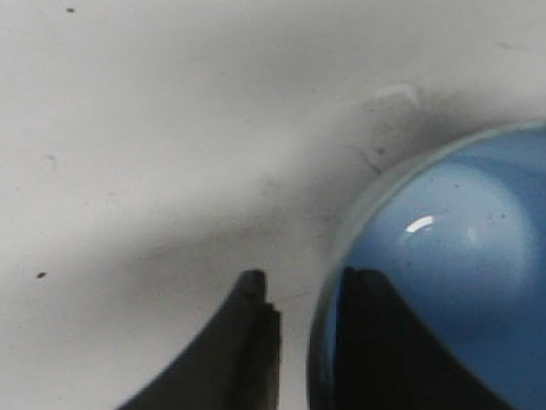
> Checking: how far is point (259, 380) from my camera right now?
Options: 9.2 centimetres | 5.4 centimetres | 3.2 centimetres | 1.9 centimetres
9.2 centimetres
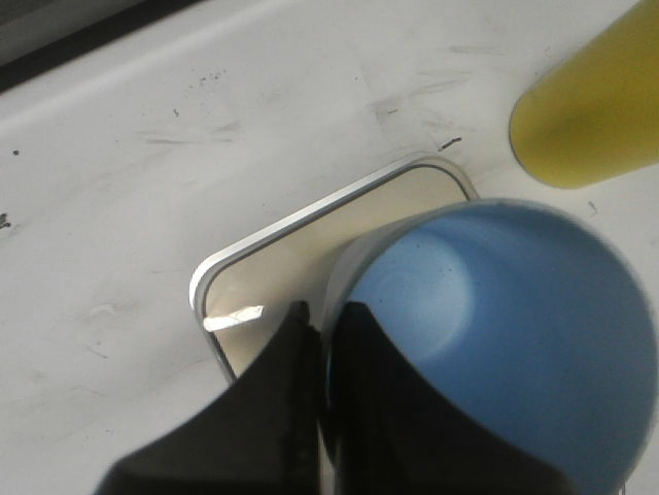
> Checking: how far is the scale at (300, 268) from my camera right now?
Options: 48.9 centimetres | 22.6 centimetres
22.6 centimetres
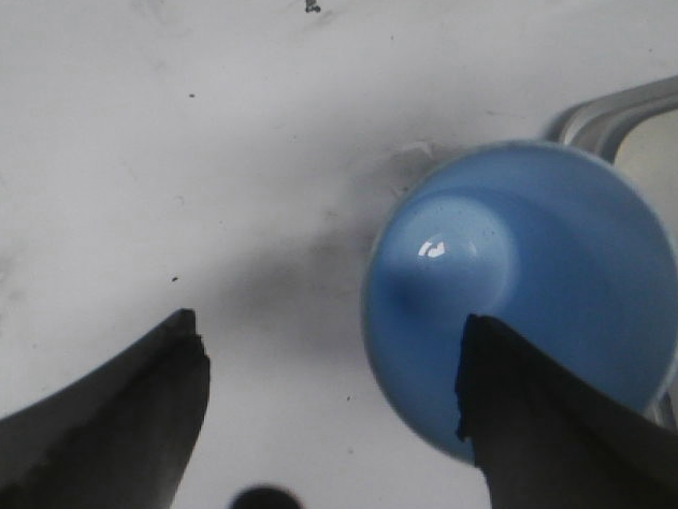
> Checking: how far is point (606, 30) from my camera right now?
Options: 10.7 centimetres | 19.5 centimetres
19.5 centimetres
